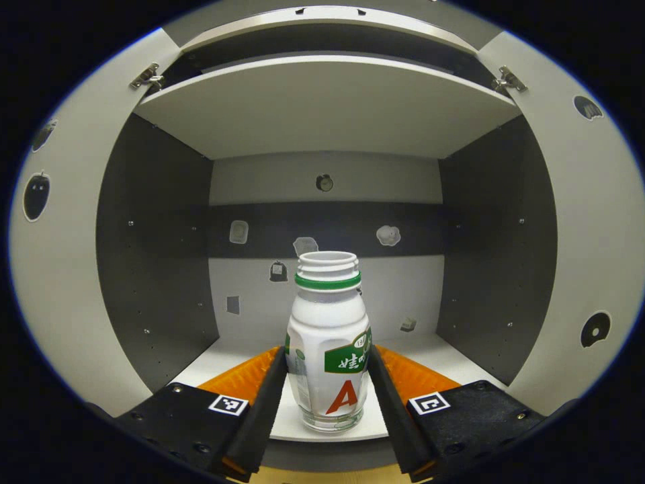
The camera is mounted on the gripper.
(1) Give me the direct distance from the white capless bottle seen at [328, 343] to the back wall seen at [330, 235]. A rough figure will do. Tell me briefly.
Solution: Roughly 12 inches.
(2) Is the white capless bottle seen at [328, 343] at less than 8 inches from the camera?
Solution: Yes.
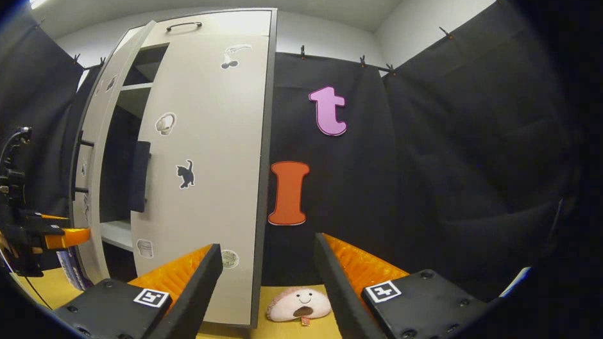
(3) Give me the direct distance from pixel [286, 73] to the cabinet seen at [210, 111]. A rough figure will do. Tell me briefly.
Solution: Roughly 31 inches.
(4) Is the cabinet seen at [210, 111] at less than 20 inches from the camera?
Solution: Yes.
